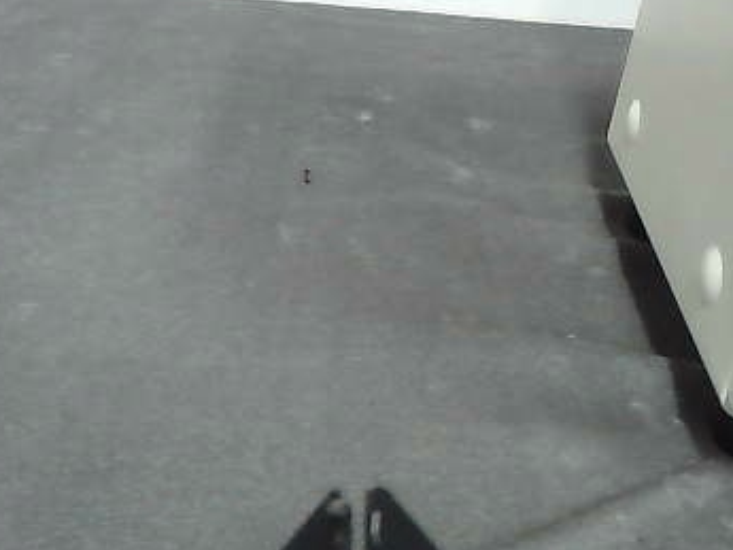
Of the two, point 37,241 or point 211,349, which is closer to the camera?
point 211,349

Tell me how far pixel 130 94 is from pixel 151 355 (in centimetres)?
23.7

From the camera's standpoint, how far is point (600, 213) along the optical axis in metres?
0.456

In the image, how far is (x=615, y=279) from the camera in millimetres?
406

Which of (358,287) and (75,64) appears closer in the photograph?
(358,287)

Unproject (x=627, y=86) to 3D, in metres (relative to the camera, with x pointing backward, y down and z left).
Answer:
(-0.435, -0.085, -0.117)

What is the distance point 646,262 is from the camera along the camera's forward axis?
16.55 inches

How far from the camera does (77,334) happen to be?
0.343 meters

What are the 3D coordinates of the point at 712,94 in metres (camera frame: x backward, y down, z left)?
(-0.327, -0.061, -0.116)

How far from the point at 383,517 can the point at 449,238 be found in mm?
319

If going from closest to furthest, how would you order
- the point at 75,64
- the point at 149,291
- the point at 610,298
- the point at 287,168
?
the point at 149,291, the point at 610,298, the point at 287,168, the point at 75,64

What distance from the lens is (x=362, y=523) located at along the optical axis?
10.7 centimetres

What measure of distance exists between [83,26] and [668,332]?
1.375 feet

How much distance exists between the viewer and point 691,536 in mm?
285

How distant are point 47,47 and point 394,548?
53.6cm

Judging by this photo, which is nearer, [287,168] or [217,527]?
[217,527]

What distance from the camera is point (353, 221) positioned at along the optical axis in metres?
0.428

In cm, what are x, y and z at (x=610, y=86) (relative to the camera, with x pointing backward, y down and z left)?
(-60.0, -11.7, -15.1)

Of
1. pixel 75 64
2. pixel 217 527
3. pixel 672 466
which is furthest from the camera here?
pixel 75 64

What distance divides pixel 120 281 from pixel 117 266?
1.1cm

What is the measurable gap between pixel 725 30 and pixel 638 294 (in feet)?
0.385

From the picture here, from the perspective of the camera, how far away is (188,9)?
2.158 ft

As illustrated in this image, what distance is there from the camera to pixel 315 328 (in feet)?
1.174
